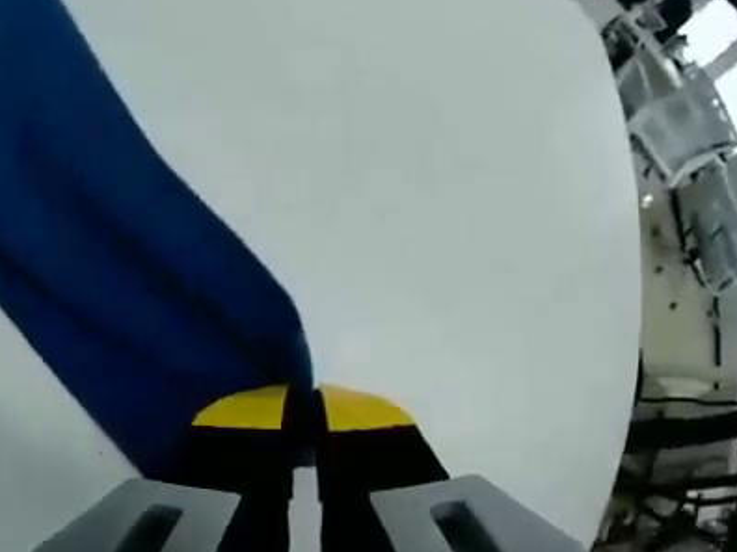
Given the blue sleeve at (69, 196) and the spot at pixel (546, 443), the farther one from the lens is the spot at pixel (546, 443).
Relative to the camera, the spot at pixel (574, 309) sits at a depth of 241 millimeters.
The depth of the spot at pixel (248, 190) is 151 millimeters.
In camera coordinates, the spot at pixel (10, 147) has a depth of 98 millimeters.
